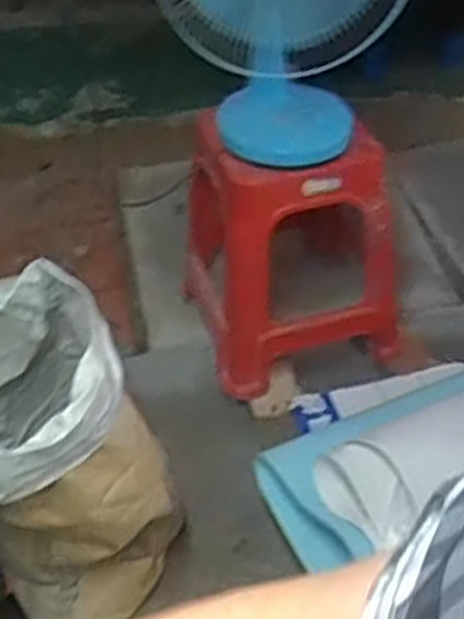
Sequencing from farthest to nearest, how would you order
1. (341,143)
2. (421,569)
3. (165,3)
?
1. (341,143)
2. (165,3)
3. (421,569)

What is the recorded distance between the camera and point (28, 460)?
41.01 inches

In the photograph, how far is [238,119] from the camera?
1.565 m

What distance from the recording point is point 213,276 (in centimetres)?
176.2

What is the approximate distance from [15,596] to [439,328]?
1.107 metres

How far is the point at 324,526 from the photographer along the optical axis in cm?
133.8

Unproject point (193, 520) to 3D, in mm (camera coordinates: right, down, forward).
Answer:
(-68, 373, 1590)

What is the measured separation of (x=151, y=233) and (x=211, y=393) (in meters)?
0.591

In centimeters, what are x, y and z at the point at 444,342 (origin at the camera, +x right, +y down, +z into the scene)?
(49.7, 7.5, 204.3)

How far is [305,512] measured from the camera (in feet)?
4.487

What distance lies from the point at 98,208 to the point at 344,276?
2.188 ft

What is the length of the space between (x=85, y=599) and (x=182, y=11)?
0.963 meters

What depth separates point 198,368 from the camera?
188.6 centimetres

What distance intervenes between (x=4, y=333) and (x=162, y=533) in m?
0.441

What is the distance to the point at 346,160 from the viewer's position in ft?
5.194

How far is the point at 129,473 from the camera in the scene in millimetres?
1214

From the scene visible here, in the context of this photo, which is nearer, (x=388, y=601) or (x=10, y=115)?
(x=388, y=601)

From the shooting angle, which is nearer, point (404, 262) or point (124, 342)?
point (124, 342)

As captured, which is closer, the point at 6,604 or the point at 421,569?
the point at 421,569

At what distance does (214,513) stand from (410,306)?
2.297 ft

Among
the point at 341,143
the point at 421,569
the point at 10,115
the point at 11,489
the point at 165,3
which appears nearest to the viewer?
the point at 421,569

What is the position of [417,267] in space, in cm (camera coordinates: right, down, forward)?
(45.8, -10.4, 213.8)

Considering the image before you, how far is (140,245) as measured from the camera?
2.316m
